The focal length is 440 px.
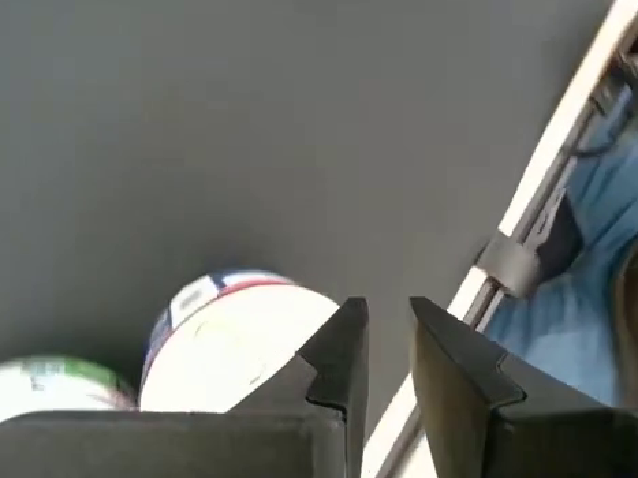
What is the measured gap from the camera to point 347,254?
0.22 m

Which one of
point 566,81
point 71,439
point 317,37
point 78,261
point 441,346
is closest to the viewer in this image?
point 71,439

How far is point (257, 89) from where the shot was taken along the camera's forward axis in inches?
7.33

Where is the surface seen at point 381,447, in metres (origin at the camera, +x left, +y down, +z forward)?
(-0.035, 0.117, 0.245)

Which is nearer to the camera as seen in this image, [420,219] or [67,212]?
[67,212]

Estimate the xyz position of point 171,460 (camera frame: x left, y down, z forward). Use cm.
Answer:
(1.2, 1.8, 3.6)

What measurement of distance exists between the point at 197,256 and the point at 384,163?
9.8 centimetres

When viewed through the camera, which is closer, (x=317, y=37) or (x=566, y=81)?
(x=317, y=37)

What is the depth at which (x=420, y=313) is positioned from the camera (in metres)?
0.09

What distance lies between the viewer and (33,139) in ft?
0.52

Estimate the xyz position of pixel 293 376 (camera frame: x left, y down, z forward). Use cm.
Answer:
(0.4, 2.0, 6.6)

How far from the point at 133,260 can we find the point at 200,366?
55mm

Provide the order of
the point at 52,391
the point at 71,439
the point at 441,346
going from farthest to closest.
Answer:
the point at 52,391 → the point at 441,346 → the point at 71,439

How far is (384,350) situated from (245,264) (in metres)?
0.09

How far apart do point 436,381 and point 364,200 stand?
14.5cm

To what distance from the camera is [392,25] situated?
0.20 meters

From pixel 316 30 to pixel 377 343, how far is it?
154 millimetres

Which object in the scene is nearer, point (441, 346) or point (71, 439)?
point (71, 439)

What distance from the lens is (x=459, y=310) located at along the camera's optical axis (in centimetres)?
25.0

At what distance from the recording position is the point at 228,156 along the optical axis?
0.611 feet

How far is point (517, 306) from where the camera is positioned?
0.27 m

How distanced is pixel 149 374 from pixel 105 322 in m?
0.04

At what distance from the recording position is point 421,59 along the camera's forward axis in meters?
0.21
